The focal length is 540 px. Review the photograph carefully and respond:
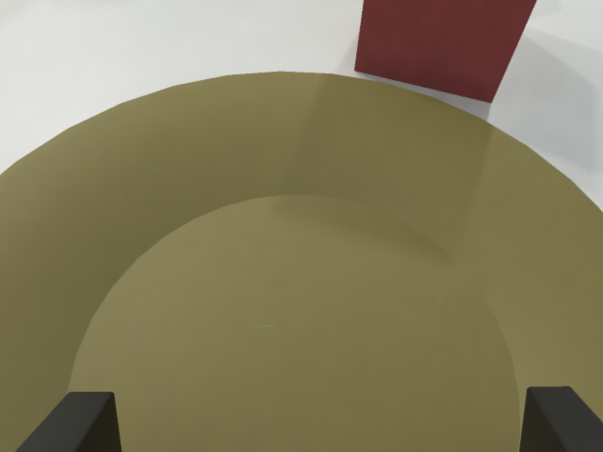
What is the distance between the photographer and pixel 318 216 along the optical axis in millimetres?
158

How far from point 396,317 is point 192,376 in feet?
0.176

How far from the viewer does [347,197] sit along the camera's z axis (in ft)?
0.531

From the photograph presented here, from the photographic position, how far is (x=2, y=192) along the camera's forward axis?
148 mm

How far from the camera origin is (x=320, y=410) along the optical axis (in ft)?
0.422

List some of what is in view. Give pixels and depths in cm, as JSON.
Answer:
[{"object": "plate", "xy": [300, 282], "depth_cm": 14.7}]

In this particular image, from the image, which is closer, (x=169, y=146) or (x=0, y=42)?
(x=169, y=146)

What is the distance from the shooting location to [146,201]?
0.507 feet

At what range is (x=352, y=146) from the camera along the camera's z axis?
16.5 centimetres

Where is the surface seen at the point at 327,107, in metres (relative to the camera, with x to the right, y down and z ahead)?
(0.008, -0.037, 0.170)

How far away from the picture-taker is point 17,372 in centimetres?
12.8

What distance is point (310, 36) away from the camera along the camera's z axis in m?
0.208

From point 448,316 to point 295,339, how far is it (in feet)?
0.135

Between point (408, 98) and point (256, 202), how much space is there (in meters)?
0.059

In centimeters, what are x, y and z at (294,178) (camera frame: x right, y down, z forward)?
(-0.2, -1.4, 16.3)

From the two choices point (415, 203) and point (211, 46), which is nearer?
point (415, 203)

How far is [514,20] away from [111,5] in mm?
150
